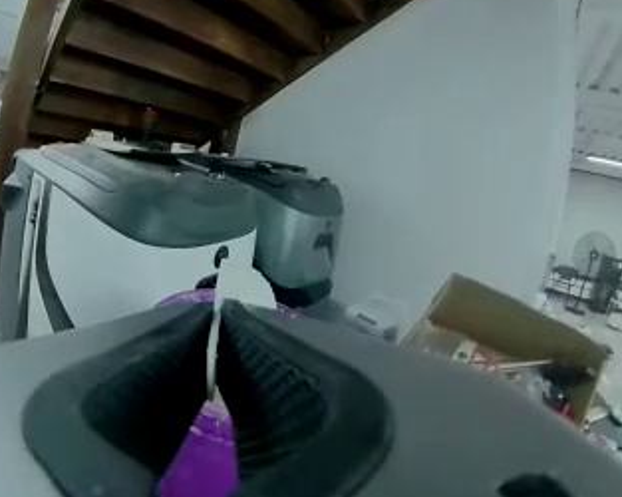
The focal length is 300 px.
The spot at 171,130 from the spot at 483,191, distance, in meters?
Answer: about 1.83 metres
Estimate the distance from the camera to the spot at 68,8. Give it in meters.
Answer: about 0.60 metres
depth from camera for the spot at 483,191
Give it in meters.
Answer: about 1.38 metres
